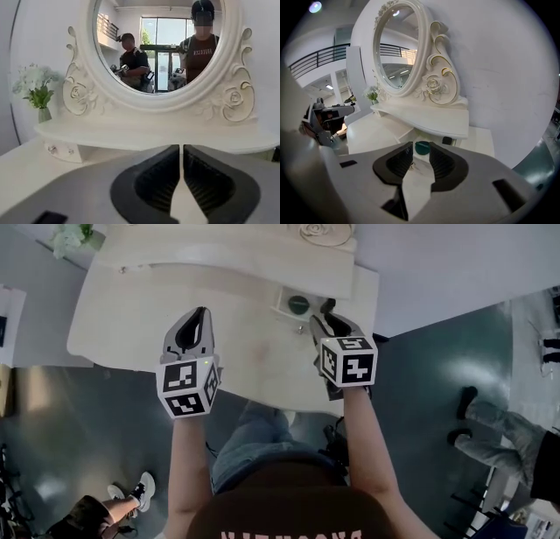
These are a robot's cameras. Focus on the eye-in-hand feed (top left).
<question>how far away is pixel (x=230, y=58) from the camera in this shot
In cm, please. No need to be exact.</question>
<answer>About 25 centimetres.</answer>
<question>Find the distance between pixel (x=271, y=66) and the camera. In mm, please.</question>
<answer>About 249 millimetres.</answer>
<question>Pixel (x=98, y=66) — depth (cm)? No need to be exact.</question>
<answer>About 37 centimetres.</answer>
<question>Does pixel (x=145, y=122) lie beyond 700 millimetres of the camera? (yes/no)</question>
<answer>No.</answer>
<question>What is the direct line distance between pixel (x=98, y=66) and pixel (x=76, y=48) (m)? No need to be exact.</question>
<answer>About 0.10 metres.</answer>
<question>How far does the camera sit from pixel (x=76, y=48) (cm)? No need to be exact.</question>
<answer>About 37 centimetres.</answer>
